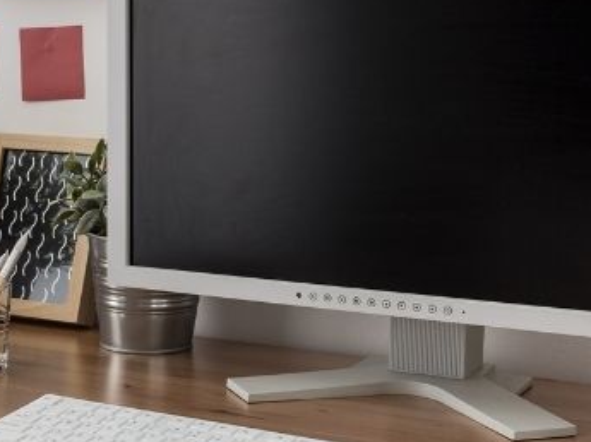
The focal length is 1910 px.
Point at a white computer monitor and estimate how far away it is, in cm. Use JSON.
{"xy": [432, 113], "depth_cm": 164.3}
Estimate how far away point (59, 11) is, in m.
2.05
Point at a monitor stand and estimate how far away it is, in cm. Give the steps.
Position in the image: (423, 377)
Endpoints: (228, 377), (574, 429)
Size in pixels = √((574 - 228)² + (429 - 377)²) = 350 px
Actual size ≈ 31.1 cm
Depth = focal length · actual size / size in pixels = 1910 · 31.1 / 350 = 169.7 cm
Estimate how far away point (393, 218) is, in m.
1.66
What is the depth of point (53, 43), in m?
2.05
